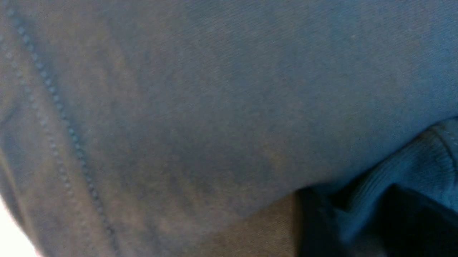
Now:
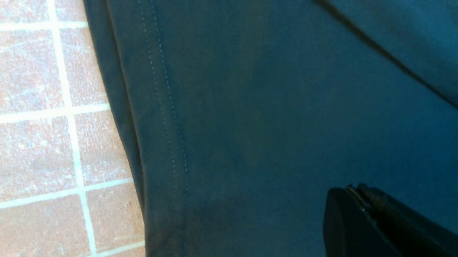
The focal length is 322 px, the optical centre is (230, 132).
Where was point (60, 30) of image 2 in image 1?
out of view
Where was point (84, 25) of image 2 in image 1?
out of view
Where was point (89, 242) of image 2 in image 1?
out of view
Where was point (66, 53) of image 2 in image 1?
out of view
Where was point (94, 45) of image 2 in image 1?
out of view
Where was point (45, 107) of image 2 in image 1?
out of view
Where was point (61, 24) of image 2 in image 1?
out of view
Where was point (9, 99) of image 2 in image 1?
out of view
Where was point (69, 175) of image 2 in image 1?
out of view
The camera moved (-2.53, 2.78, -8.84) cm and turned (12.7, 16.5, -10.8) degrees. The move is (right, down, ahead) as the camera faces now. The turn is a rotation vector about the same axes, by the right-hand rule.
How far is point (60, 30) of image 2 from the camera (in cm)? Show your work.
Same point in image 1: out of view, so can't triangulate
Depth by eye ≈ 15.3 cm
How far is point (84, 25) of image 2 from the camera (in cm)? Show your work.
Same point in image 1: out of view, so can't triangulate
Depth by eye ≈ 15.6 cm
